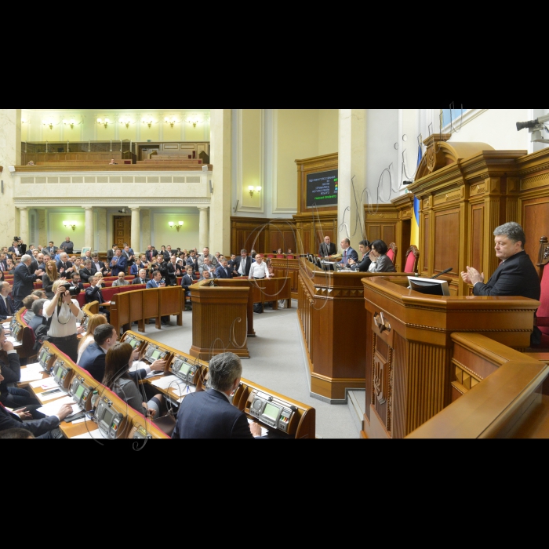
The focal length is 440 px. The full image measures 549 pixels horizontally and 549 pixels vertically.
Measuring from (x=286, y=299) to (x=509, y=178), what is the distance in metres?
7.47

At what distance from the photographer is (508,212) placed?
4309 mm

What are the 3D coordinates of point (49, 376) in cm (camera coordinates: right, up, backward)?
(-194, -88, -382)

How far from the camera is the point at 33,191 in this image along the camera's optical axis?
56.8 feet

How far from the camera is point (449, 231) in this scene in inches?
219

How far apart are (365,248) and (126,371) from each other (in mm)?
3591

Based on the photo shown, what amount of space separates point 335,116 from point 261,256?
30.6 ft

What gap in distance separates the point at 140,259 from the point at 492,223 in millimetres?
9774

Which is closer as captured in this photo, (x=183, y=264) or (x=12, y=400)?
(x=12, y=400)

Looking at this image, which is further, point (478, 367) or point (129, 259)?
point (129, 259)

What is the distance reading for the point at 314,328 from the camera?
4.65 metres

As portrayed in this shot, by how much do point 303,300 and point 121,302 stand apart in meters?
3.01

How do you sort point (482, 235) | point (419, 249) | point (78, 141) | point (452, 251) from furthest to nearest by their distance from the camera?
point (78, 141)
point (419, 249)
point (452, 251)
point (482, 235)

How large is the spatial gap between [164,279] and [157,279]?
0.86 metres

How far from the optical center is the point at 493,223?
4355 millimetres

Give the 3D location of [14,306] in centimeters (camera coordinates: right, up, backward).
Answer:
(-445, -54, -757)

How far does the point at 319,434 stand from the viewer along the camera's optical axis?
11.6ft

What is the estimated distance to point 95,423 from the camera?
106 inches

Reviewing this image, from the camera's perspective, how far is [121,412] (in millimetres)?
2381

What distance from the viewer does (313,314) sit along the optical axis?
15.8ft

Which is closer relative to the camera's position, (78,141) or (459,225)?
(459,225)

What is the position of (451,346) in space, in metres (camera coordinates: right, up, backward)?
(0.75, -0.30, -1.87)

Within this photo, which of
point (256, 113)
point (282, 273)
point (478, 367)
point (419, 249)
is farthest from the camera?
point (256, 113)
